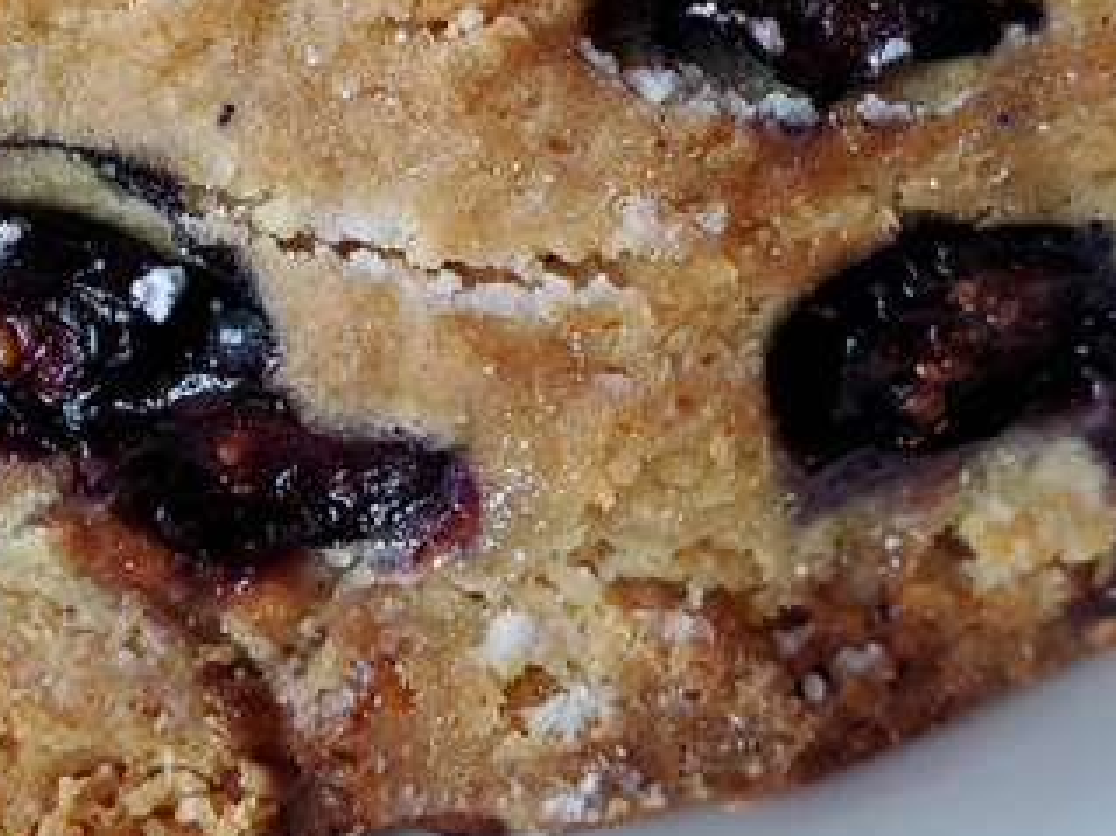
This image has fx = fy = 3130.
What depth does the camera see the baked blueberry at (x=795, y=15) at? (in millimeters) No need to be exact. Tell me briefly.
The baked blueberry at (x=795, y=15) appears at a camera distance of 110mm.
